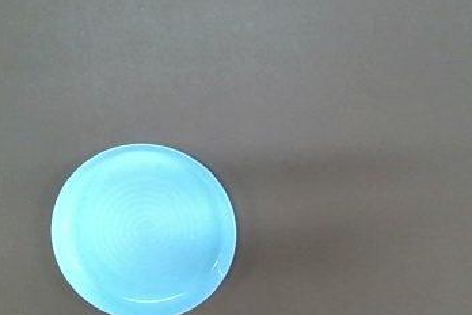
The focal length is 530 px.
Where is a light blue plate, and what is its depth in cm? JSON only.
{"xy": [144, 232], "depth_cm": 54.3}
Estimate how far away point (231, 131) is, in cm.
52.9
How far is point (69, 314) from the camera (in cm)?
55.8
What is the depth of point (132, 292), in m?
0.55
